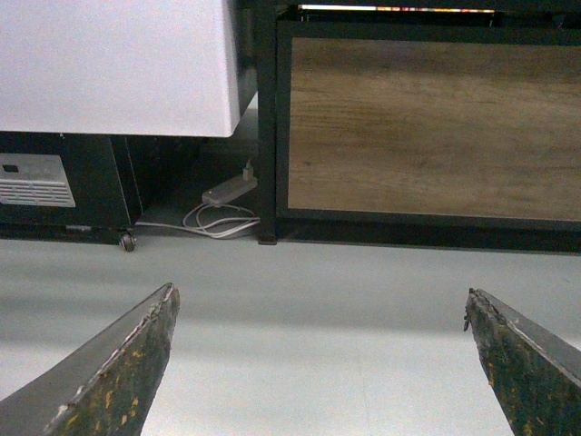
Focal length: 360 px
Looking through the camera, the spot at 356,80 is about 785 mm away.
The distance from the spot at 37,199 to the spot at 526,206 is 1258 mm.
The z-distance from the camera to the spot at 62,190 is 913 mm.
